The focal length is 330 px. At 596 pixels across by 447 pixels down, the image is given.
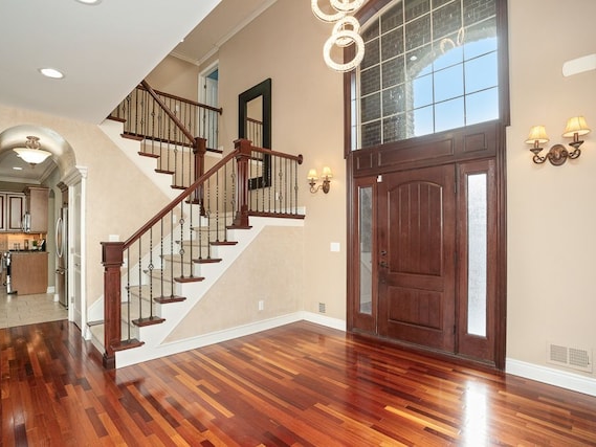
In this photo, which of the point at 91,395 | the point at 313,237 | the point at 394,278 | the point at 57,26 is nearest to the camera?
the point at 57,26

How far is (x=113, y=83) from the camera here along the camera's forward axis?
3274 millimetres

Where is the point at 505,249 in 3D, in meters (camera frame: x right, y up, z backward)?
(2.05, -0.26, -3.31)

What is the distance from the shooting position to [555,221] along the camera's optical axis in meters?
3.05

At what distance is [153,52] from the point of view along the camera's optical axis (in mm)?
2733

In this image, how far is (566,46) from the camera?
2984 millimetres

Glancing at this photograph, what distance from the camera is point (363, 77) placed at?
4773mm

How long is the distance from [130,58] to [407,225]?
3.33 meters

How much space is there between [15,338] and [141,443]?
11.2 feet

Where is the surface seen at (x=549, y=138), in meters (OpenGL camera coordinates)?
(2.29, 0.77, -3.05)

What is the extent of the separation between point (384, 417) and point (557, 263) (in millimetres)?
2092

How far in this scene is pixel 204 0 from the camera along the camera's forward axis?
83.5 inches

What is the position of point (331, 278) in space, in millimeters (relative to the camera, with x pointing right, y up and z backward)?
(491, -815, -4893)

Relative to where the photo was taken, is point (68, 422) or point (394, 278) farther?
point (394, 278)

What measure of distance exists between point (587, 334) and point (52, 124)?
610 centimetres

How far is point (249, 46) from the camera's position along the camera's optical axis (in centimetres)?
653

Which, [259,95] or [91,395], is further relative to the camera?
[259,95]

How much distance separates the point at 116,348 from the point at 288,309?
2.40 metres

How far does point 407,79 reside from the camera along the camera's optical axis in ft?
13.9

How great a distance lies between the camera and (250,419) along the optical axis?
243 cm

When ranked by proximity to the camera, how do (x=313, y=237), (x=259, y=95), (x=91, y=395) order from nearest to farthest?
(x=91, y=395)
(x=313, y=237)
(x=259, y=95)

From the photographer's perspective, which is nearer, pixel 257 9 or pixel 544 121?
pixel 544 121

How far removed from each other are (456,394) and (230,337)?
8.68 ft
